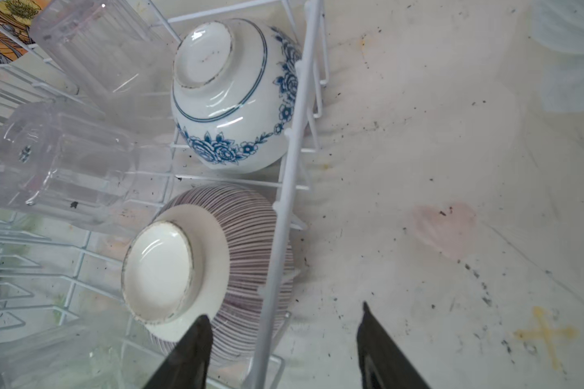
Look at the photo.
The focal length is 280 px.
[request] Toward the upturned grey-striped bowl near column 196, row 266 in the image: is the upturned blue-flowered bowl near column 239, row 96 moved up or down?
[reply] Down.
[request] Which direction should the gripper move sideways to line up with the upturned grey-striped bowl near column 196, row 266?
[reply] Left.
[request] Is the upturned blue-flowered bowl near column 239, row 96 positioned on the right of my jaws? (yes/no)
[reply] No.
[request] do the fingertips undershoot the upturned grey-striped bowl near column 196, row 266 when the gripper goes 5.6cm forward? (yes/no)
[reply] No.
